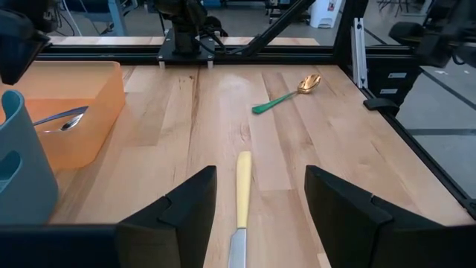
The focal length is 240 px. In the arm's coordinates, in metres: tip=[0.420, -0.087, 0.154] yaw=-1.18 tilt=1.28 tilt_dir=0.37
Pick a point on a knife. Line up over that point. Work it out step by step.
Knife: pixel (239, 235)
Spot straight below the gripper: below the picture
Error right in the picture ≈ -0.004 m
Error up in the picture ≈ 0.061 m
Picture right, in the arm's axes = (cos(yaw), sin(yaw)) = (cos(-1.18), sin(-1.18)) = (0.381, -0.925)
Picture up, in the arm's axes = (-sin(yaw), cos(yaw)) = (0.925, 0.381)
Move = error right * picture right + error up * picture up = -0.004 * (0.381, -0.925) + 0.061 * (0.925, 0.381) = (0.055, 0.027) m
Target = tip + move = (0.420, -0.087) + (0.055, 0.027) = (0.475, -0.060) m
Distance to move = sqrt(0.055^2 + 0.027^2) = 0.061 m
Lined up before moving (within 0.02 m)? 0.061 >= 0.02, so no
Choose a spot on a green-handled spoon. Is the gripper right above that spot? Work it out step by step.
Green-handled spoon: pixel (309, 83)
Spot straight below the gripper: below the picture
Error right in the picture ≈ 0.133 m
Error up in the picture ≈ 0.367 m
Picture right, in the arm's axes = (cos(yaw), sin(yaw)) = (cos(-1.18), sin(-1.18)) = (0.381, -0.925)
Picture up, in the arm's axes = (-sin(yaw), cos(yaw)) = (0.925, 0.381)
Move = error right * picture right + error up * picture up = 0.133 * (0.381, -0.925) + 0.367 * (0.925, 0.381) = (0.390, 0.017) m
Target = tip + move = (0.420, -0.087) + (0.390, 0.017) = (0.810, -0.070) m
Distance to move = sqrt(0.390^2 + 0.017^2) = 0.390 m
Lined up (within 0.02 m)? 0.390 >= 0.02, so no
